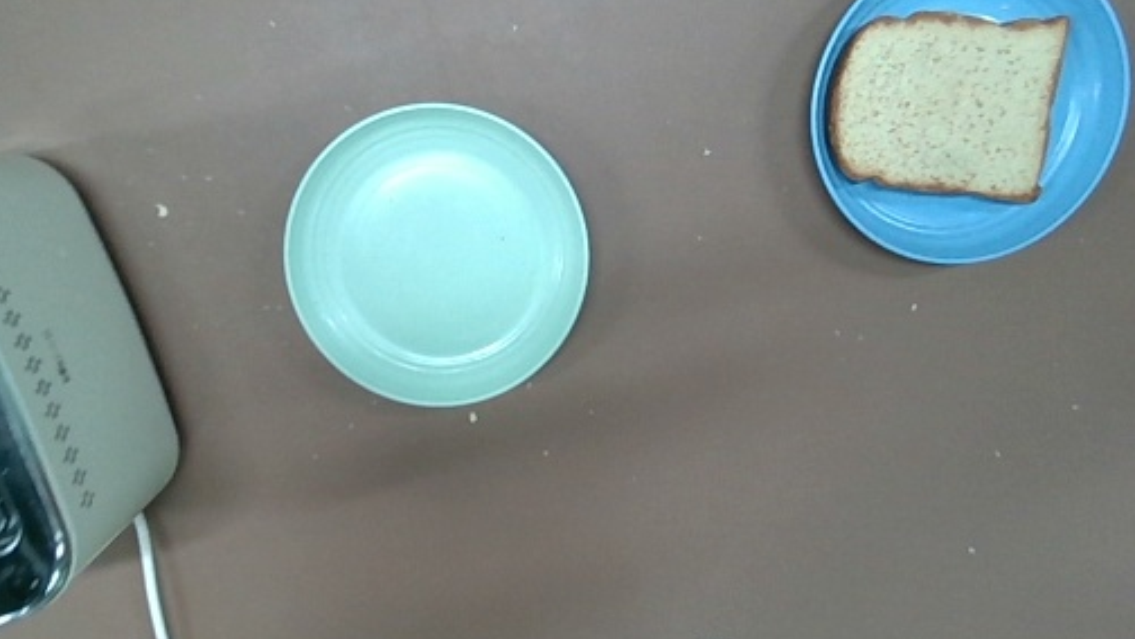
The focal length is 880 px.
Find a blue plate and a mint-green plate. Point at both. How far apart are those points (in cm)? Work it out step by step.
Blue plate: pixel (1102, 97), depth ≈ 54.1 cm
Mint-green plate: pixel (438, 253), depth ≈ 58.4 cm
Offset in the image plane ≈ 42.9 cm
Depth offset = 58.4 - 54.1 = 4.3 cm
Total distance = √(offset in the image plane² + depth offset²) = √(42.9² + 4.3²) = 43.1 cm
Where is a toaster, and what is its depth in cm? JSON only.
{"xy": [64, 367], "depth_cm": 48.7}
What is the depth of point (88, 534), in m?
0.474
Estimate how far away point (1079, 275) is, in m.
0.588
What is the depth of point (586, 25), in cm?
55.6
